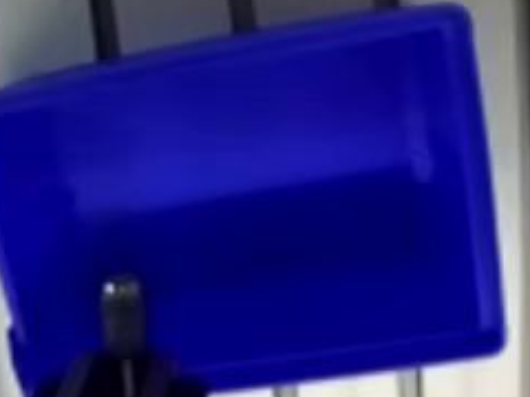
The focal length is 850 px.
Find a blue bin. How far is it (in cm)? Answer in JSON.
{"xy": [248, 168], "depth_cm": 30.1}
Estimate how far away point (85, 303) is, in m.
0.310
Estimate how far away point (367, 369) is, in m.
0.252
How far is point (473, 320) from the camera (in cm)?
25.0
